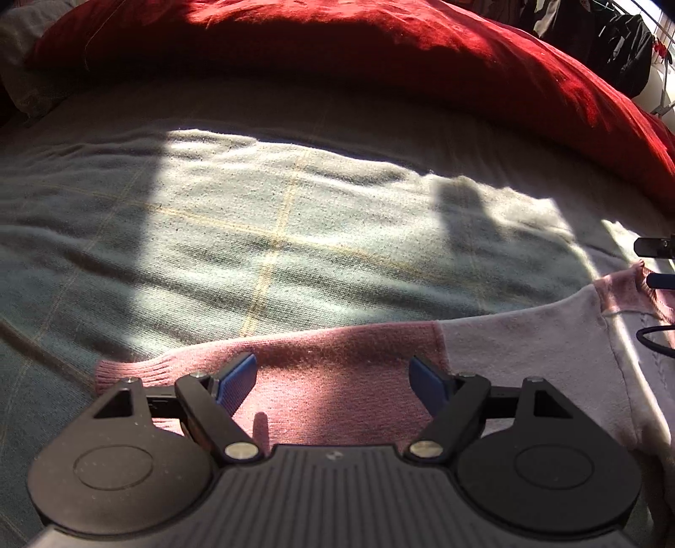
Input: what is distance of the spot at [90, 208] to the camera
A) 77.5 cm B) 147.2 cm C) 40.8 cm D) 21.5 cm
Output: D
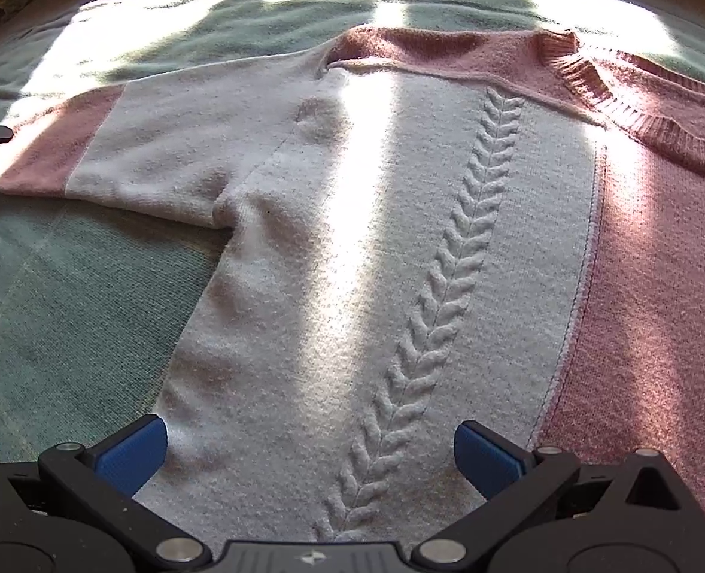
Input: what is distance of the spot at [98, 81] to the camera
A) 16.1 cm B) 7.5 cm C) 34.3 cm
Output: C
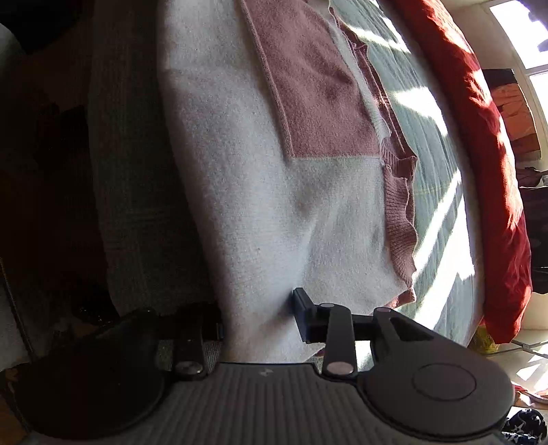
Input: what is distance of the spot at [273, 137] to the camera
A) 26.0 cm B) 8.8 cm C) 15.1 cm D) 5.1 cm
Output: C
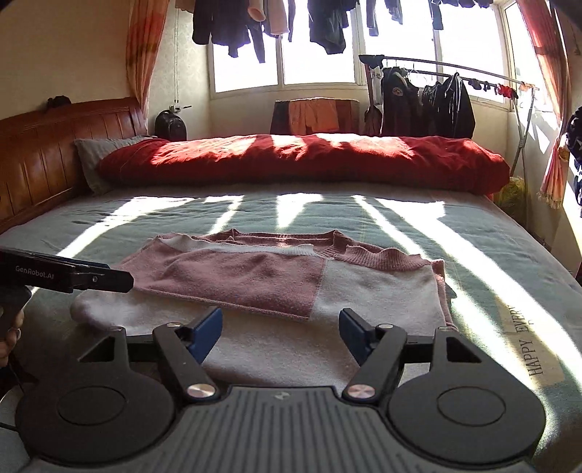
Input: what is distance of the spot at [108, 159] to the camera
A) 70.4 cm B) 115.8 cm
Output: B
